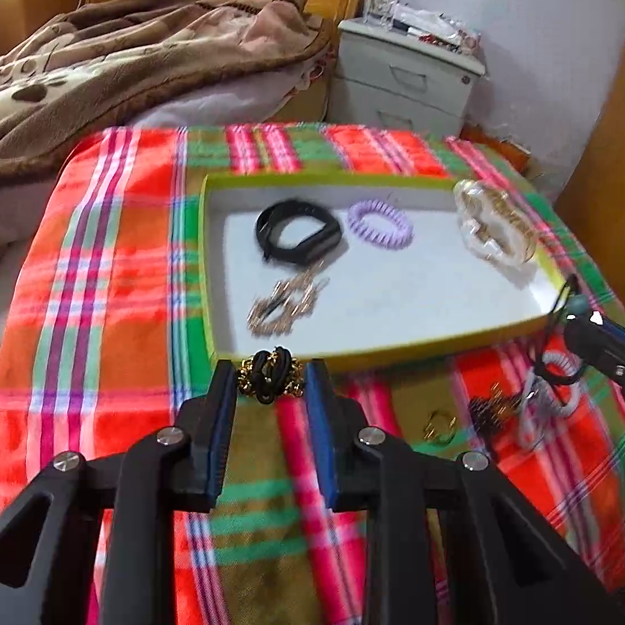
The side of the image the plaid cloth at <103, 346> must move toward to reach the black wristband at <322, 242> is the right.
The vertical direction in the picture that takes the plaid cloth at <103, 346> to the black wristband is up.
